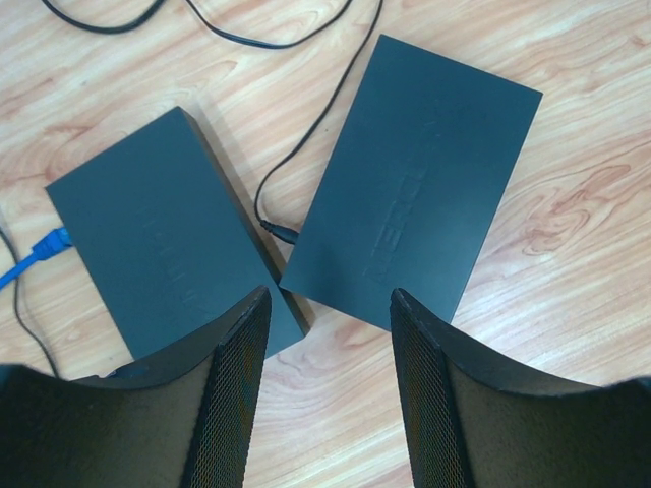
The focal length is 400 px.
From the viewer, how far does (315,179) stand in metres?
0.255

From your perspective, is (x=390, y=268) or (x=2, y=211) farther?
(x=2, y=211)

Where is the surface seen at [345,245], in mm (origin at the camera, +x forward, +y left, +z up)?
(227, -7, 1)

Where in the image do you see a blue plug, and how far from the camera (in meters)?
[46, 247], 0.250 meters

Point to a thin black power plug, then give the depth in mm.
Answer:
[280,232], 239 mm

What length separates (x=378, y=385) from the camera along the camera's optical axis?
248 millimetres

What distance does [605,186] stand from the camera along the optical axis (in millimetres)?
240

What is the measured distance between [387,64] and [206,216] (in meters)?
0.137

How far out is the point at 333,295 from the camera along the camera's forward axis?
8.93 inches

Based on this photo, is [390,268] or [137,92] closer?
[390,268]

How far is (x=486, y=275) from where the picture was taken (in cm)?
24.5

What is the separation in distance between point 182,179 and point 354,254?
0.111 meters

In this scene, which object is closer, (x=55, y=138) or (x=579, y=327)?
(x=579, y=327)

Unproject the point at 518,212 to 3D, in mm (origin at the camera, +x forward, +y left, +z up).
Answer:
(244, -115, 21)

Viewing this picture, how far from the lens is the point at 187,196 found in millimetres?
235

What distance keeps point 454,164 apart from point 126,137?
19.5 centimetres

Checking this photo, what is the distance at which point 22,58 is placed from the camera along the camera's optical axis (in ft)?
0.889

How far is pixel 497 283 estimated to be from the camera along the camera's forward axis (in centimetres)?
24.4

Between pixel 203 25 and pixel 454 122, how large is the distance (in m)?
0.177
